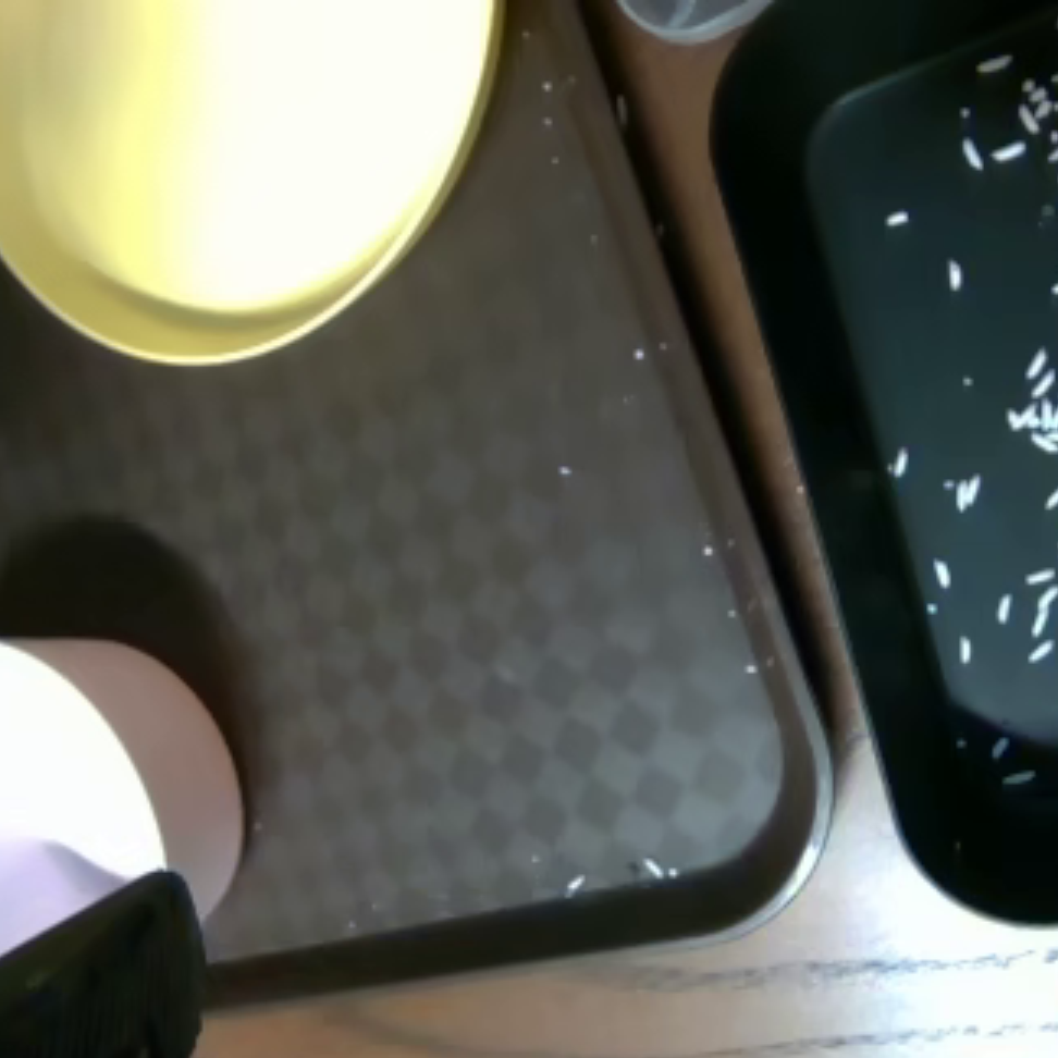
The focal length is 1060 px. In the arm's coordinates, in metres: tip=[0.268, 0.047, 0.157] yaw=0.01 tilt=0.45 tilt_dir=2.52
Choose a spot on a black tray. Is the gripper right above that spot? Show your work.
Black tray: at (850, 80)
Where the gripper would land: (876, 641)
Gap right in the picture ≈ -0.013 m
Gap up in the picture ≈ 0.118 m
Picture right, in the arm's axes = (cos(yaw), sin(yaw)) = (cos(0.01), sin(0.01)) = (1.000, 0.010)
Picture up, in the arm's axes = (-sin(yaw), cos(yaw)) = (-0.010, 1.000)
Move = gap right * picture right + gap up * picture up = -0.013 * (1.000, 0.010) + 0.118 * (-0.010, 1.000) = (-0.014, 0.118) m
Target = tip + move = (0.268, 0.047) + (-0.014, 0.118) = (0.254, 0.165) m
Distance to move = sqrt((-0.014)^2 + 0.118^2) = 0.119 m
Lined up (within 0.02 m)? 0.119 >= 0.02, so no
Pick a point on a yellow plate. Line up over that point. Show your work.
Yellow plate: at (213, 145)
Where the gripper would land: (876, 641)
Gap right in the picture ≈ -0.188 m
Gap up in the picture ≈ 0.120 m
Picture right, in the arm's axes = (cos(yaw), sin(yaw)) = (cos(0.01), sin(0.01)) = (1.000, 0.010)
Picture up, in the arm's axes = (-sin(yaw), cos(yaw)) = (-0.010, 1.000)
Move = gap right * picture right + gap up * picture up = -0.188 * (1.000, 0.010) + 0.120 * (-0.010, 1.000) = (-0.189, 0.118) m
Target = tip + move = (0.268, 0.047) + (-0.189, 0.118) = (0.079, 0.165) m
Distance to move = sqrt((-0.189)^2 + 0.118^2) = 0.223 m
Lined up to begin with (within 0.02 m)? 0.223 >= 0.02, so no
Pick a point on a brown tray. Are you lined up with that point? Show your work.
Brown tray: at (400, 520)
Where the gripper would land: (876, 641)
Gap right in the picture ≈ -0.133 m
Gap up in the picture ≈ 0.018 m
Picture right, in the arm's axes = (cos(yaw), sin(yaw)) = (cos(0.01), sin(0.01)) = (1.000, 0.010)
Picture up, in the arm's axes = (-sin(yaw), cos(yaw)) = (-0.010, 1.000)
Move = gap right * picture right + gap up * picture up = -0.133 * (1.000, 0.010) + 0.018 * (-0.010, 1.000) = (-0.133, 0.017) m
Target = tip + move = (0.268, 0.047) + (-0.133, 0.017) = (0.135, 0.064) m
Distance to move = sqrt((-0.133)^2 + 0.017^2) = 0.134 m
Lined up (within 0.02 m)? 0.134 >= 0.02, so no
